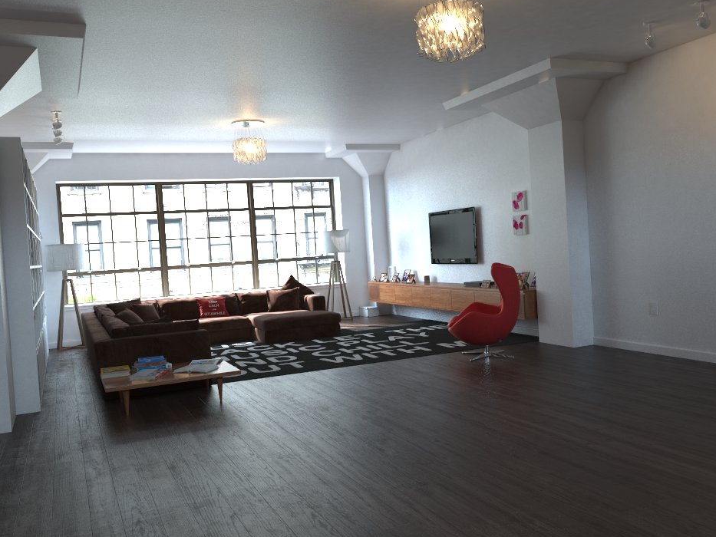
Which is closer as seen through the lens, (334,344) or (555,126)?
(555,126)

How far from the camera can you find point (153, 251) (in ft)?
37.5

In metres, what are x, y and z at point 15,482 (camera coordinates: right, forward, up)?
(-2.04, 4.10, -1.28)

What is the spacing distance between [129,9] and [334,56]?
6.47 ft

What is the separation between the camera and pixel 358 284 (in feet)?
41.2

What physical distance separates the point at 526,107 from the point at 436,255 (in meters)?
3.47

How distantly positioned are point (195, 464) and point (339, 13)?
3.28 meters

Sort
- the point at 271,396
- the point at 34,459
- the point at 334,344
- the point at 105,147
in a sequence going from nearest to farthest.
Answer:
the point at 34,459
the point at 271,396
the point at 334,344
the point at 105,147

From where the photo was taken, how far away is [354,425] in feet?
16.1

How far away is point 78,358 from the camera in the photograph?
922 cm

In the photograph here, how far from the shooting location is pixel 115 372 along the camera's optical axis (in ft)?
19.6

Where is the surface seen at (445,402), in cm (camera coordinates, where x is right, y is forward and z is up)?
(70, 541, -107)

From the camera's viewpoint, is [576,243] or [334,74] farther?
[576,243]

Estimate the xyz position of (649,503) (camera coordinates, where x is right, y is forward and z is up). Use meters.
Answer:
(1.36, 3.17, -1.10)

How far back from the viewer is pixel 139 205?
447 inches

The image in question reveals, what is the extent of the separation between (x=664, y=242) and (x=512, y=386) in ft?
7.55

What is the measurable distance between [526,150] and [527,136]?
0.17m

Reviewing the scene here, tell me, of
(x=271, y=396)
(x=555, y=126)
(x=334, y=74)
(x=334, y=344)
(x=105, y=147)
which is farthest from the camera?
(x=105, y=147)

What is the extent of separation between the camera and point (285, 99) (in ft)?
25.2

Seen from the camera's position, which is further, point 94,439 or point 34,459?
point 94,439

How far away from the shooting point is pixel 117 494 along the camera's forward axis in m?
3.78

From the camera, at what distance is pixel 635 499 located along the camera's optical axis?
3.23 meters

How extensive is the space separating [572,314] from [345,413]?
345cm
